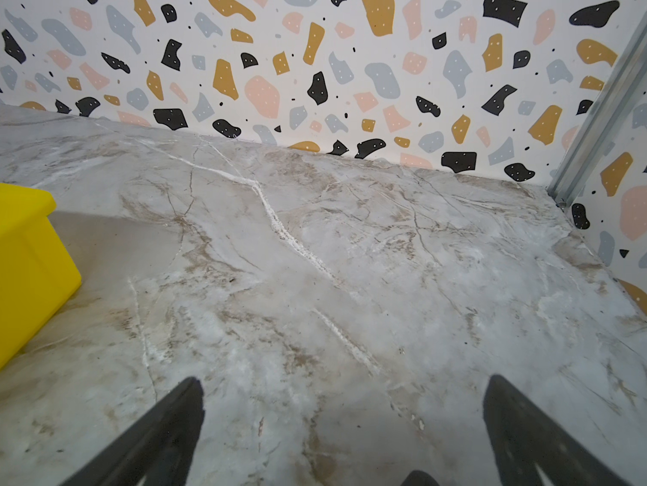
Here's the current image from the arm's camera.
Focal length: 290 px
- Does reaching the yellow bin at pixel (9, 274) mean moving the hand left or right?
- left
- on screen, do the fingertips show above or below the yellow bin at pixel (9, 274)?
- below
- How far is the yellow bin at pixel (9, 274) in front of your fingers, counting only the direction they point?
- about 8.4 cm
